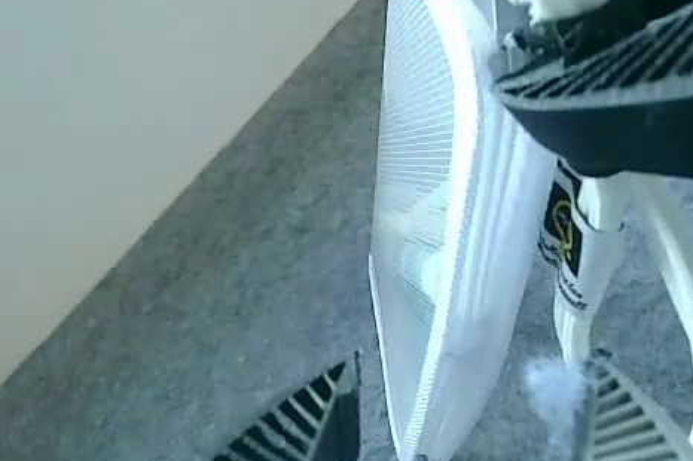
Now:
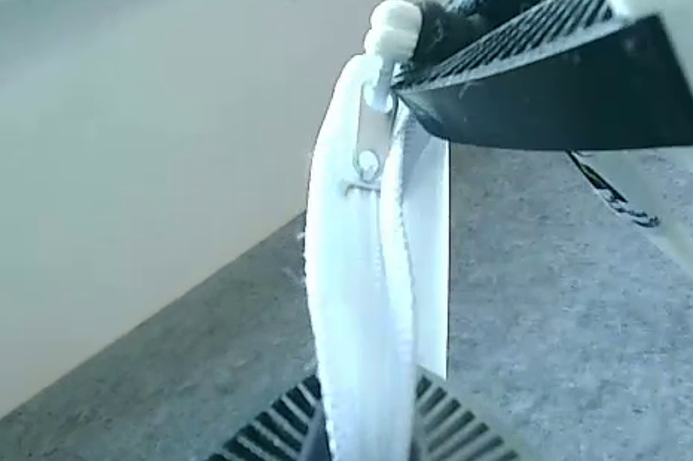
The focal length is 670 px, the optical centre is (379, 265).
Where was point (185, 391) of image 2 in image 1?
[263, 244]
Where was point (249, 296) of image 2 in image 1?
[305, 136]
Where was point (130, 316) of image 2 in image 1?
[192, 175]
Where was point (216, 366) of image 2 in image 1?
[288, 214]
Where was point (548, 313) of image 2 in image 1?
hidden
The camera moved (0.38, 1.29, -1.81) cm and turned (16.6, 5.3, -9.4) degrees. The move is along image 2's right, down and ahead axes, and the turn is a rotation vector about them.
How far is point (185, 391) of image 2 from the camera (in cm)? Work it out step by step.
Match in image 1: (263, 244)
Lens distortion: small
Without the rotation = (263, 244) rotated by (-16.6, -5.3, 9.4) degrees = (182, 418)
Shift in y = 418 - 391 = 27 px
Pixels from centre = 418 - 265 = 153 px
Depth = (focal length · move down - pixels from centre · move ahead) / shift = (670 · 1.29 - 153 · (-1.81)) / 27 = (864.3 - (-276.93)) / 27 = 1141.23 / 27 = 42.3 cm
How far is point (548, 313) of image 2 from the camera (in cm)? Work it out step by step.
Match in image 1: hidden, so can't triangulate
Depth by eye ≈ 37.2 cm
